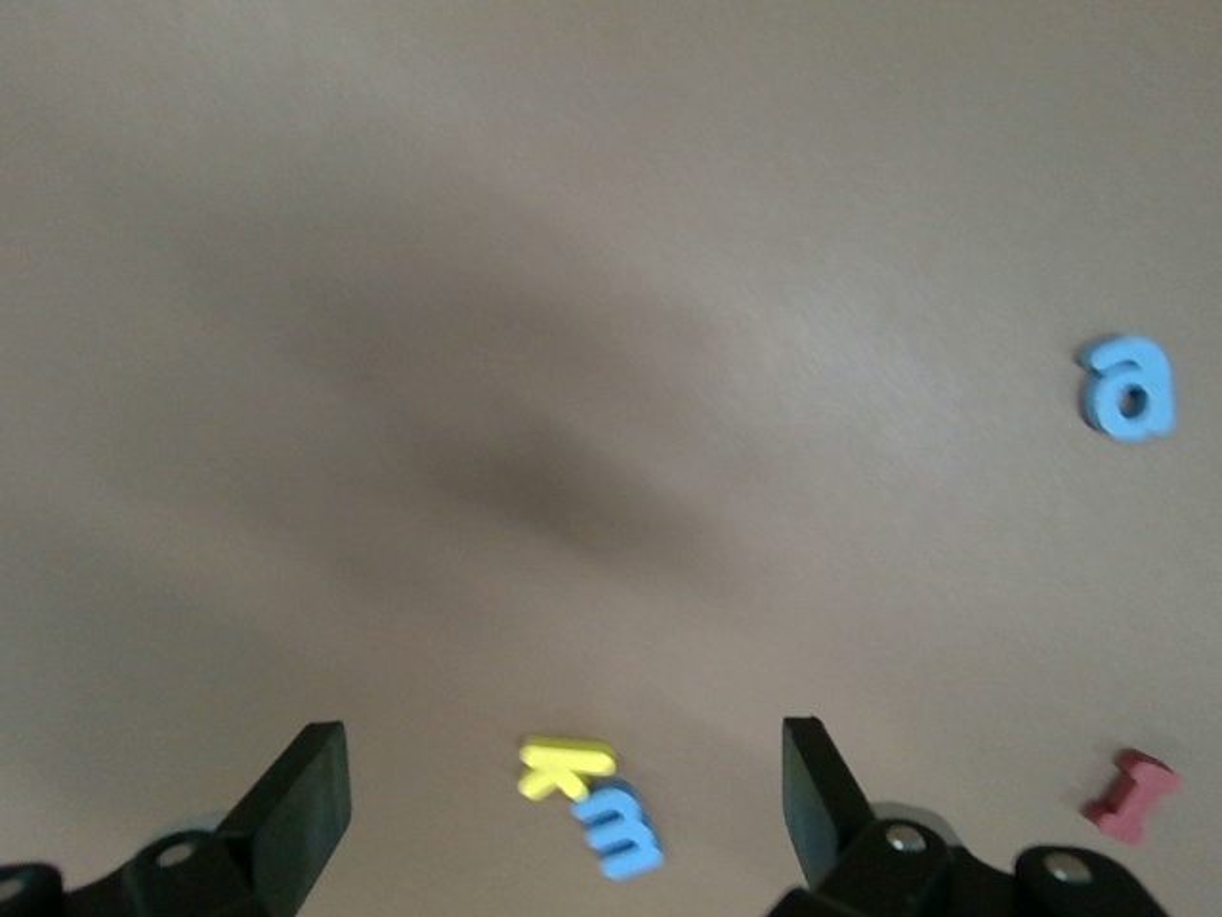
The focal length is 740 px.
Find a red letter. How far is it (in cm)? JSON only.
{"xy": [1131, 793], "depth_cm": 26.7}
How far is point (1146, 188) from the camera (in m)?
0.23
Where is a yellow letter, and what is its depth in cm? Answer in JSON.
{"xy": [564, 767], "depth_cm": 27.6}
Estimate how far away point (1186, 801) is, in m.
0.27
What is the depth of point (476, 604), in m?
0.27
